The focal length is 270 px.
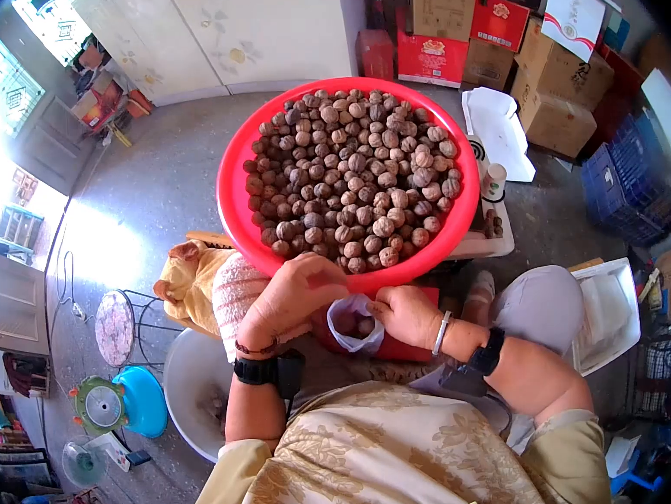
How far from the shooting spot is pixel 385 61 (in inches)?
40.04

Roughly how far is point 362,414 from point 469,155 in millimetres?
494

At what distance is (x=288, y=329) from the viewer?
439 millimetres

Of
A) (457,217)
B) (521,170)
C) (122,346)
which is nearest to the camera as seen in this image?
(457,217)

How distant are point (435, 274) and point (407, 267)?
0.535 metres

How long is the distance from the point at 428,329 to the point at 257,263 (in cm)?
29.9

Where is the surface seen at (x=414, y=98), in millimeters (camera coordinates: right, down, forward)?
(192, -370, 545)

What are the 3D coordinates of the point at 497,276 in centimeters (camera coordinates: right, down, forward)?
(60.9, 9.1, 86.7)

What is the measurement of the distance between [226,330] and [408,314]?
11.94 inches

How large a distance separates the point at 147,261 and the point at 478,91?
184.5cm

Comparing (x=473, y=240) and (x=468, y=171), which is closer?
(x=468, y=171)

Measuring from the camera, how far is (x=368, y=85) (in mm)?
565

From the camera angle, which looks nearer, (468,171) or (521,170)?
(468,171)

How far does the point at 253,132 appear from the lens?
1.822ft

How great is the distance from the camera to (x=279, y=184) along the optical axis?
56.7cm

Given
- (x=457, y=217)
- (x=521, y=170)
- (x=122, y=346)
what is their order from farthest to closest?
1. (x=521, y=170)
2. (x=122, y=346)
3. (x=457, y=217)

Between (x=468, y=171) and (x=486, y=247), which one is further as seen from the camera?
(x=486, y=247)

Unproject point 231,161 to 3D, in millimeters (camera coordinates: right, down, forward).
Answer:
(-227, -199, 528)

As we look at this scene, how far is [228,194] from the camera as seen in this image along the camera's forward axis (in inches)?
19.77

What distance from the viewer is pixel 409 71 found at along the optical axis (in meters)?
1.054

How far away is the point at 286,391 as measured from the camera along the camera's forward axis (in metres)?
0.330

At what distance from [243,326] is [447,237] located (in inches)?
13.60

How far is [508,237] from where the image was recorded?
56.7 centimetres
